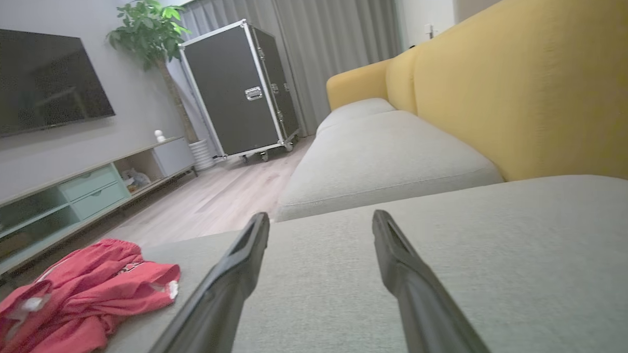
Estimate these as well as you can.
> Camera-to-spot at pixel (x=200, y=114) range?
about 3.82 m
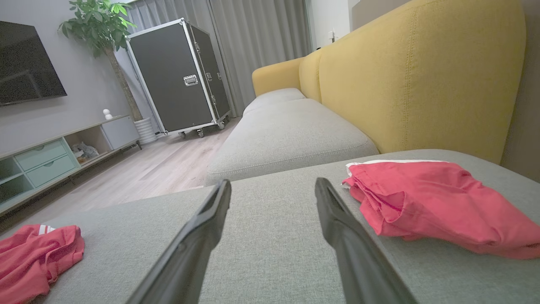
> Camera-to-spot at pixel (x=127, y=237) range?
about 0.33 m
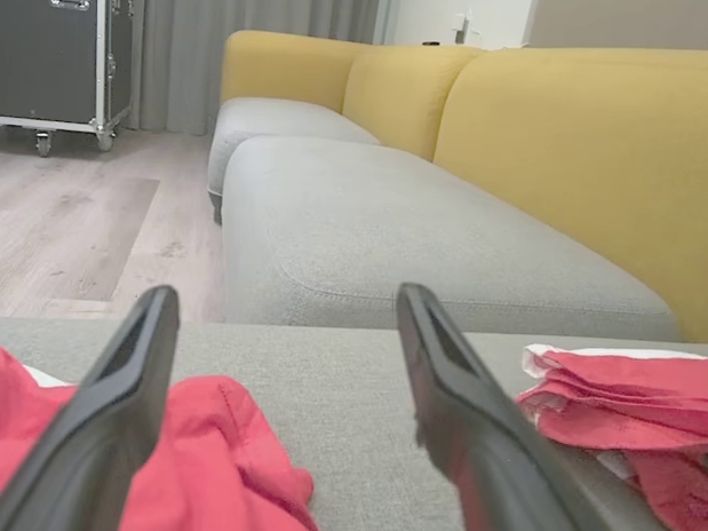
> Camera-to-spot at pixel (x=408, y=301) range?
about 0.10 m
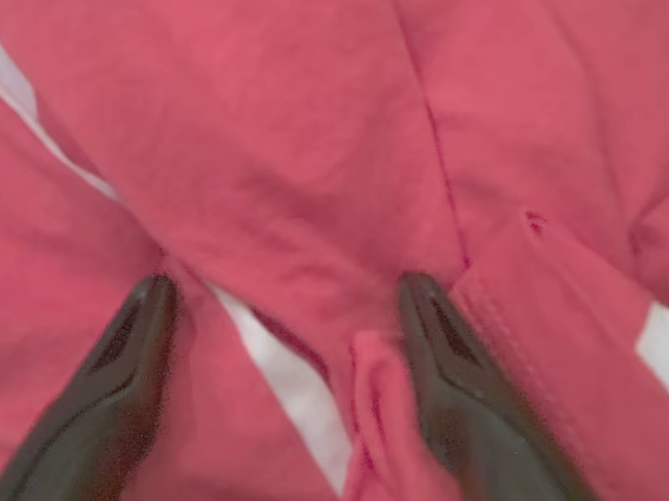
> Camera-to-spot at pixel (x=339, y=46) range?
about 0.10 m
